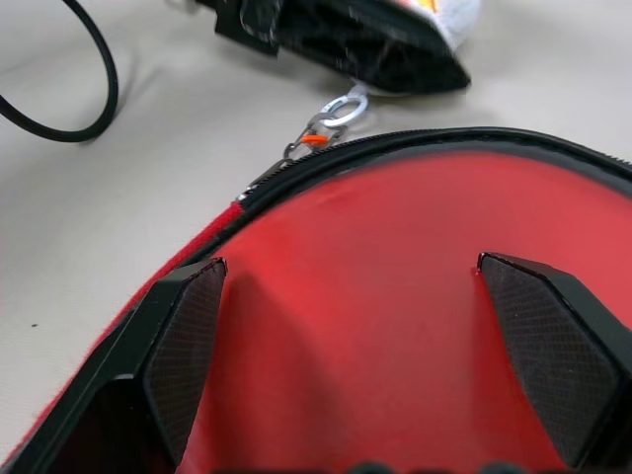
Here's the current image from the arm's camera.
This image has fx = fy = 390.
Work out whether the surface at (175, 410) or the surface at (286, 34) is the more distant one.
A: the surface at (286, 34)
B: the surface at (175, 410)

A

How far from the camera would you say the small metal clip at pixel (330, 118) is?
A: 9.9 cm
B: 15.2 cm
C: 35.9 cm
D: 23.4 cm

B

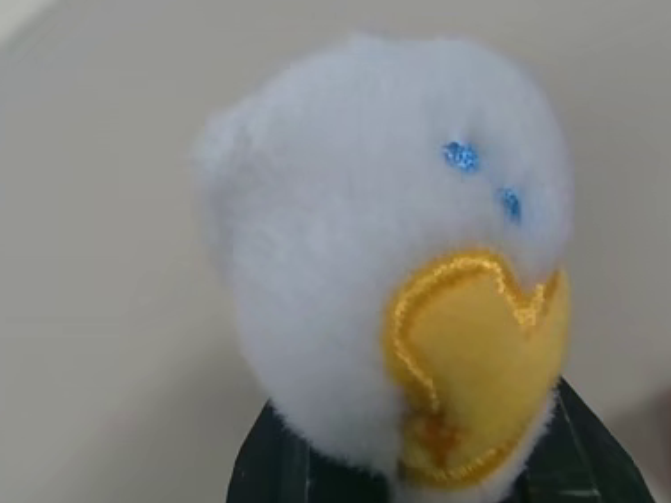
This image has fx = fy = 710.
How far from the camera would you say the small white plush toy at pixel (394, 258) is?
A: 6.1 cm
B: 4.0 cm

A

